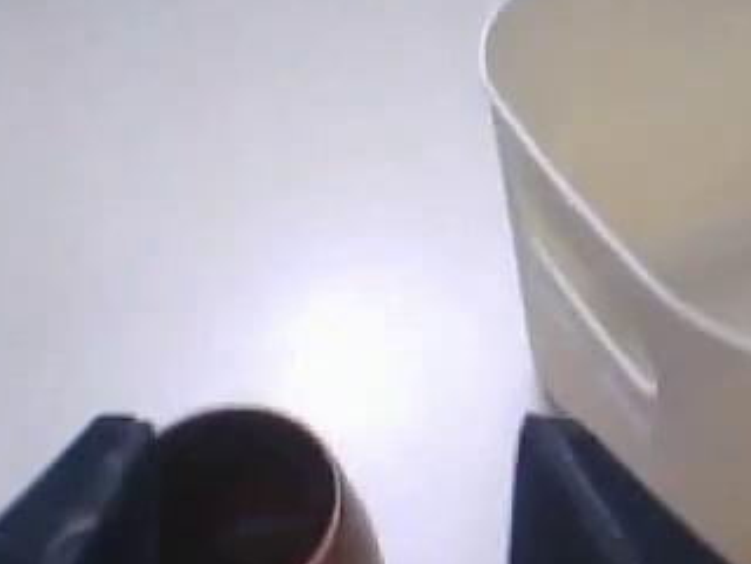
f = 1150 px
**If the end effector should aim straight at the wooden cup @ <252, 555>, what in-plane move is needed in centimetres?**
Left by 2.5 cm, down by 15.9 cm

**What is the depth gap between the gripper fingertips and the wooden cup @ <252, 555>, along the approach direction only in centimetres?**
19.4 cm

